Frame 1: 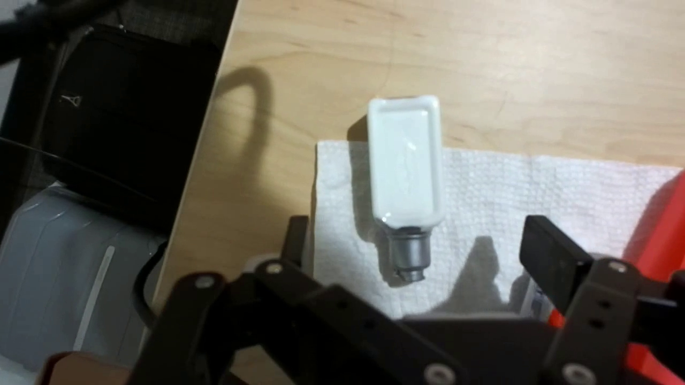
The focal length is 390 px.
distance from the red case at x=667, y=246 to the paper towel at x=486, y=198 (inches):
2.9
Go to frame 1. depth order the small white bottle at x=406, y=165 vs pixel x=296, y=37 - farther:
pixel x=296, y=37
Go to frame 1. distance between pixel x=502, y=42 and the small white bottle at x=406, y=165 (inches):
3.2
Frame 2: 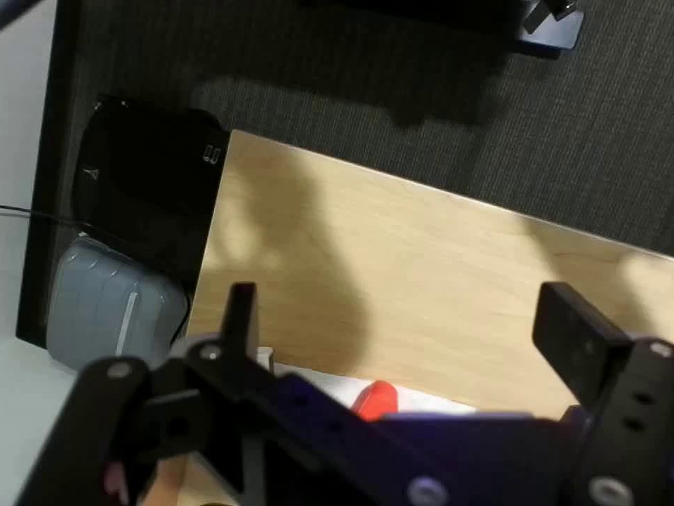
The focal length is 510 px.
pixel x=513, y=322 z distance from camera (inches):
21.0
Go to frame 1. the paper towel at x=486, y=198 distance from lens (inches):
7.3
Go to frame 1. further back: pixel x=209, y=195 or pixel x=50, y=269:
pixel x=50, y=269
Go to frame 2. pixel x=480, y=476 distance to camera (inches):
3.3
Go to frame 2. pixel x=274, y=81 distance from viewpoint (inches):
49.8
